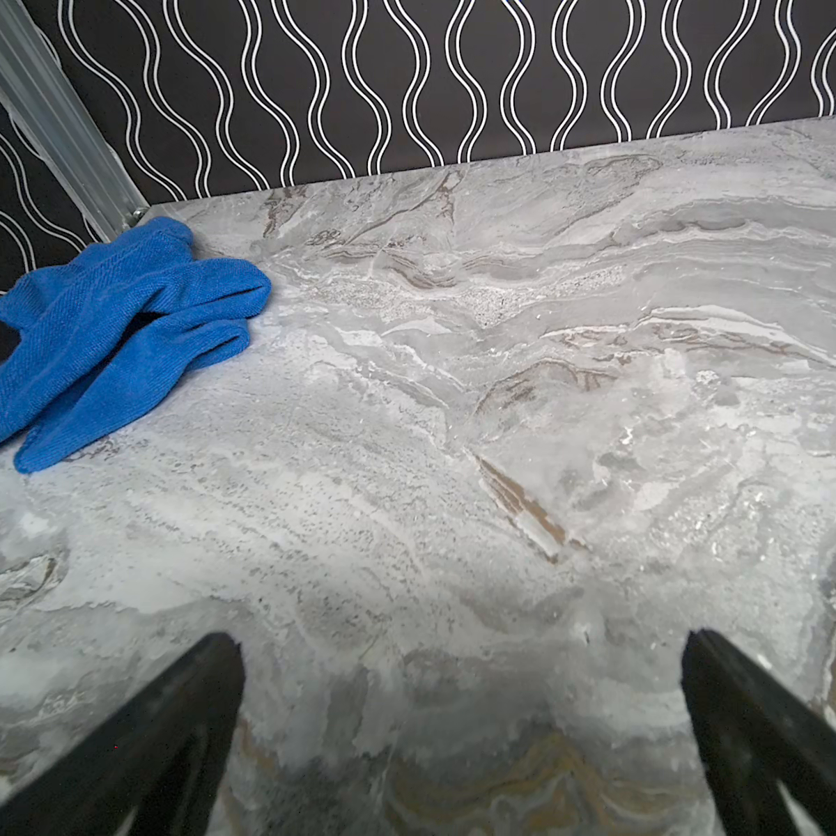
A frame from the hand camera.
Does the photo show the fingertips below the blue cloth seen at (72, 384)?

yes

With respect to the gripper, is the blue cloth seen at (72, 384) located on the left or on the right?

left

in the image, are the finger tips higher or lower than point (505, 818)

higher

